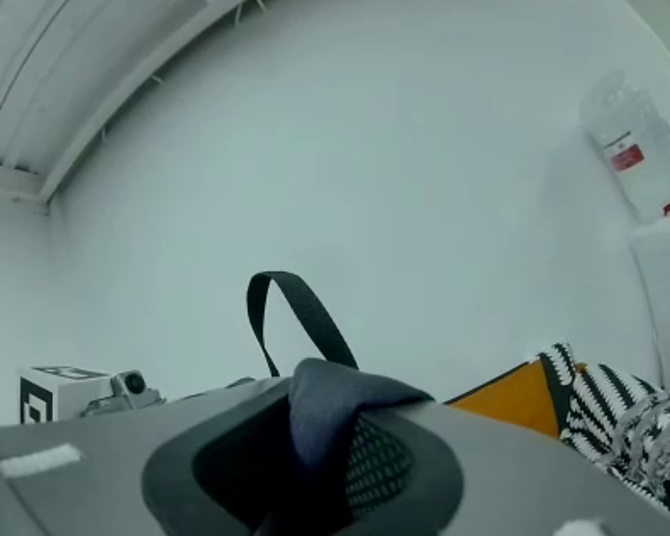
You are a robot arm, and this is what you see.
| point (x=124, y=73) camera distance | 105.5 centimetres. |
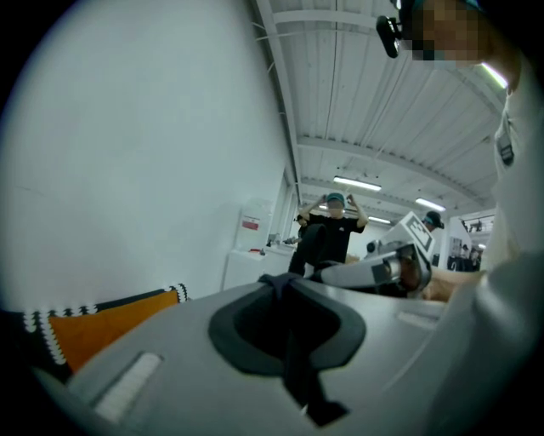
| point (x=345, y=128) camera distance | 192.5 centimetres. |
